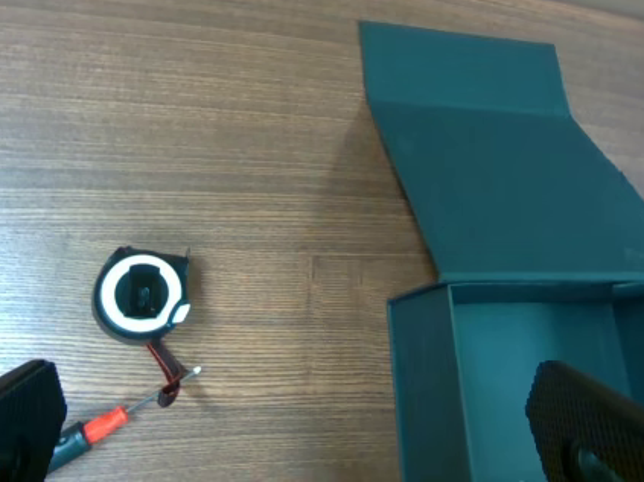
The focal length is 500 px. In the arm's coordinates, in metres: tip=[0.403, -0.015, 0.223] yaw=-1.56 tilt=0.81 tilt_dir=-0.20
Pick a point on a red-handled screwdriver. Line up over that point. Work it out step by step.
Red-handled screwdriver: at (76, 438)
Spot straight below the gripper: (216, 379)
Error right in the image ≈ -0.076 m
Error up in the image ≈ -0.032 m
Image right, in the arm's axes = (cos(yaw), sin(yaw)) = (cos(-1.56), sin(-1.56)) = (0.011, -1.000)
Image up, in the arm's axes = (-sin(yaw), cos(yaw)) = (1.000, 0.011)
Move = error right * image right + error up * image up = -0.076 * (0.011, -1.000) + (-0.032) * (1.000, 0.011) = (-0.033, 0.076) m
Target = tip + move = (0.403, -0.015) + (-0.033, 0.076) = (0.370, 0.061) m
Length of the move = sqrt((-0.033)^2 + 0.076^2) = 0.083 m
Lined up to begin with (within 0.02 m)? 0.083 >= 0.02, so no
